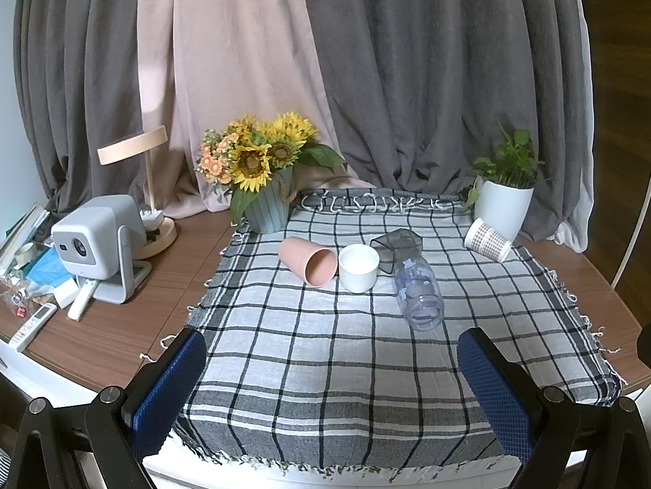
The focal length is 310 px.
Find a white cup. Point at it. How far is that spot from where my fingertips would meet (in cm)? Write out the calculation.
Where the fingertips would meet: at (331, 322), depth ~ 13.1 cm
White cup: at (358, 261), depth ~ 51.0 cm
Forward = object depth - fingertip depth = 51.0 - 13.1 = 37.9 cm
Right of the fingertips ~ 4.5 cm
Down from the fingertips ~ -0.4 cm
Distance = sqrt(forward**2 + right**2 + down**2) = sqrt(37.9**2 + 4.5**2 + (-0.4)**2) = 38.2 cm
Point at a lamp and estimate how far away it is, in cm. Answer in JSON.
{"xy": [137, 144], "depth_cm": 51.2}
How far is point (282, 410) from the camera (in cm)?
33.3
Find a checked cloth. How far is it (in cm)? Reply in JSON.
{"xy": [322, 378], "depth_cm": 37.5}
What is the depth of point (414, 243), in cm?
58.6
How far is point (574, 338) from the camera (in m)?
0.38
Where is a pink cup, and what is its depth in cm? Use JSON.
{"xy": [308, 254], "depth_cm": 50.9}
